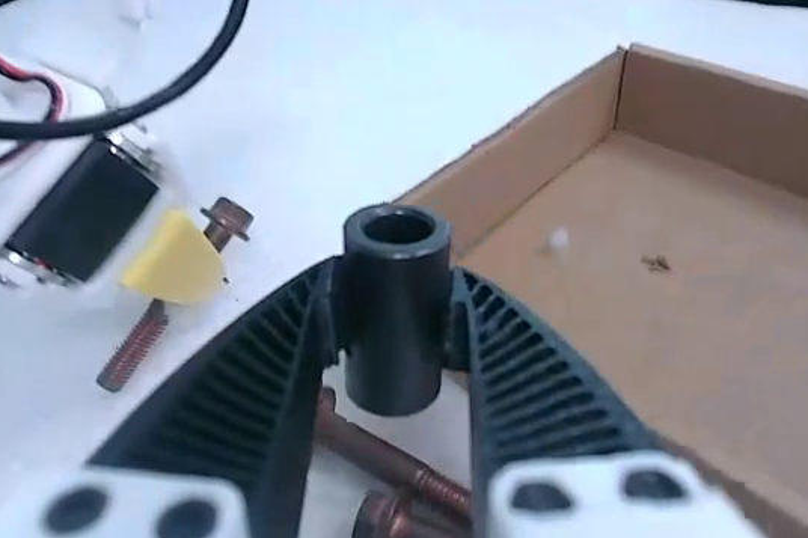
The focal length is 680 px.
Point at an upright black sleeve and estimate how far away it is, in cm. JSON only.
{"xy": [395, 330], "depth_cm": 11.8}
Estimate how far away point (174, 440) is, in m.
0.084
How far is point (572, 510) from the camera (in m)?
0.073
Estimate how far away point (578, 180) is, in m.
0.283
